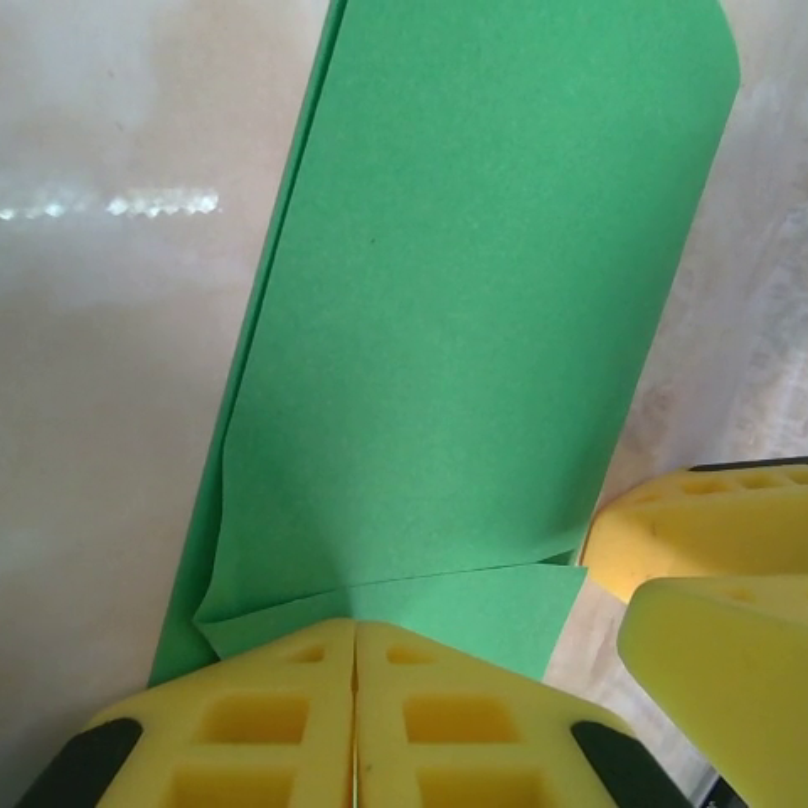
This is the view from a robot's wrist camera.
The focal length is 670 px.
[INFO] L/R of the green paper at x=499, y=169 w.r.t. gripper: right
[INFO] the green paper at x=499, y=169 axial distance ahead of gripper (centimetres): 2.5
[INFO] required vertical end effector shift to the green paper at x=499, y=169, wrist frame (centimetres; use signs: + is down): -6.2
